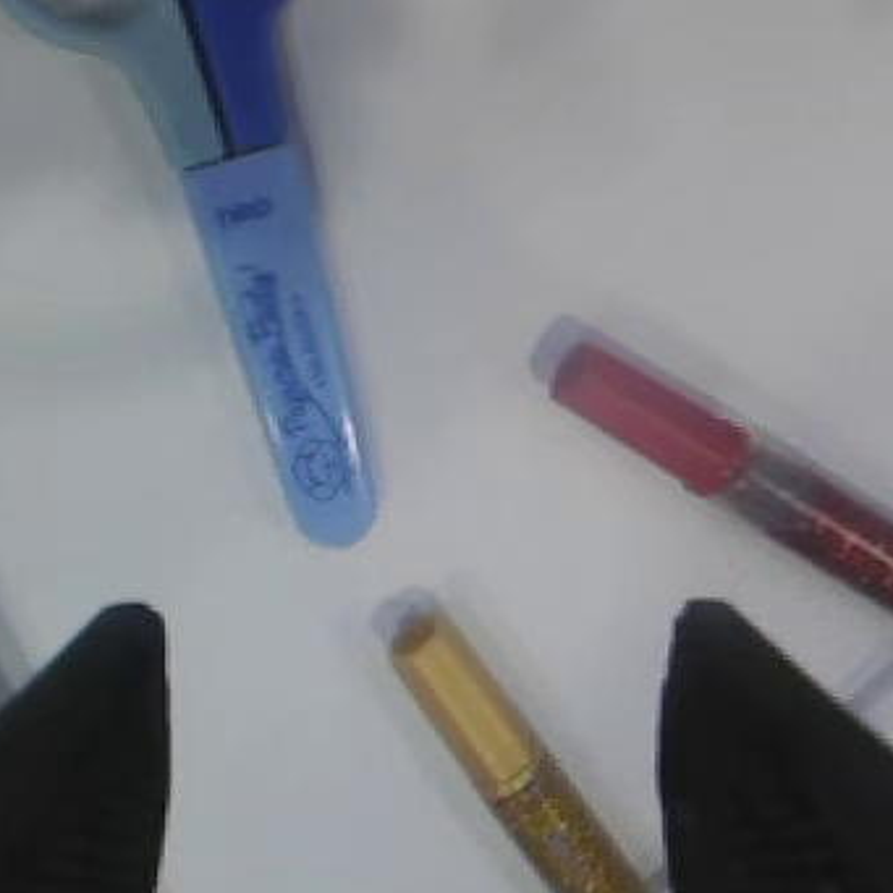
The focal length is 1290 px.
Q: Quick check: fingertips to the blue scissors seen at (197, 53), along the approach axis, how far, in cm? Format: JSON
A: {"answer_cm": 9.9}
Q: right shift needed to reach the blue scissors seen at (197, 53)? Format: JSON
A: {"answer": false}
